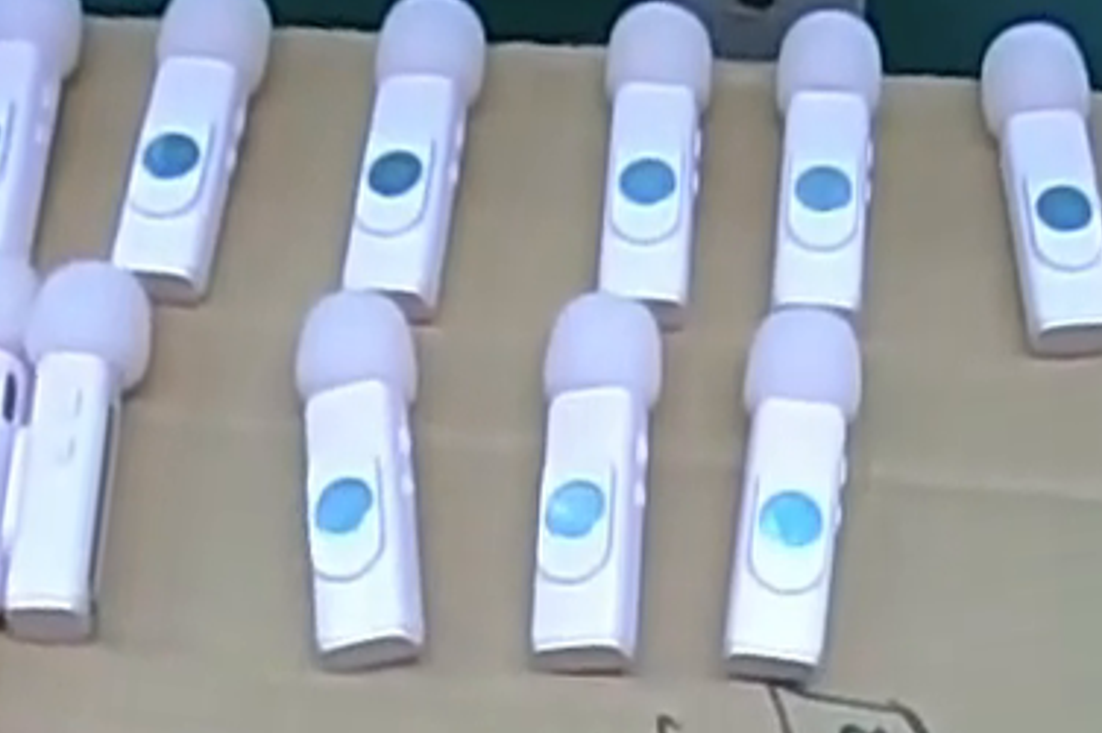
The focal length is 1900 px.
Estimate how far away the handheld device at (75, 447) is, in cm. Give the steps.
Opposite edges: (96, 260), (58, 641)
Real size: about 6.3 cm
Apparent size = sqrt((96 - 58)^2 + (641 - 260)^2) = 383 px
Distance from the camera = focal length * real size / apparent size = 1900 * 6.3 / 383 = 31.3 cm
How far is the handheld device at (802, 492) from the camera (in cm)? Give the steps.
Opposite edges: (809, 307), (779, 678)
Real size: about 6.1 cm
Apparent size = sqrt((809 - 779)^2 + (678 - 307)^2) = 372 px
Distance from the camera = focal length * real size / apparent size = 1900 * 6.1 / 372 = 31.2 cm
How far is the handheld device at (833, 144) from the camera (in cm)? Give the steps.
Opposite edges: (829, 10), (823, 307)
Real size: about 5.4 cm
Apparent size = sqrt((829 - 823)^2 + (307 - 10)^2) = 297 px
Distance from the camera = focal length * real size / apparent size = 1900 * 5.4 / 297 = 34.5 cm
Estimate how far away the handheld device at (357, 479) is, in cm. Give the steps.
Opposite edges: (352, 292), (364, 667)
Real size: about 6.1 cm
Apparent size = sqrt((364 - 352)^2 + (667 - 292)^2) = 375 px
Distance from the camera = focal length * real size / apparent size = 1900 * 6.1 / 375 = 30.9 cm
